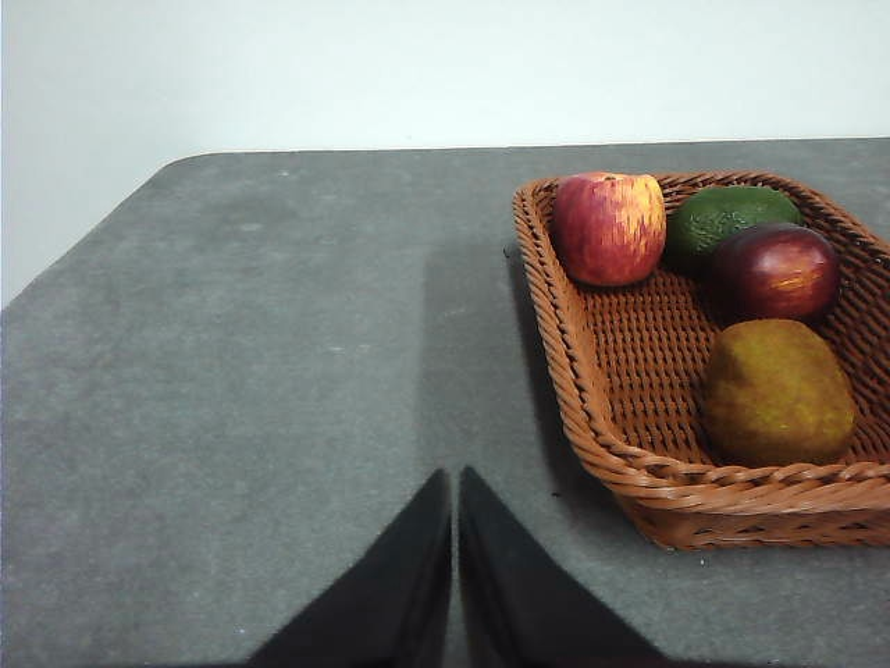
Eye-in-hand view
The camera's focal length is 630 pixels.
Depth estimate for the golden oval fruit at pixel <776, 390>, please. Approx. 25.0 cm.
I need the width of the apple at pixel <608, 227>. Approx. 6.8 cm.
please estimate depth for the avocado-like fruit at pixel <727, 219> Approx. 38.4 cm.
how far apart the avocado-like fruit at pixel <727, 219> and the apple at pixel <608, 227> Approx. 7.7 cm.
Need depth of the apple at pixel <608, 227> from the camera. Approx. 37.0 cm.
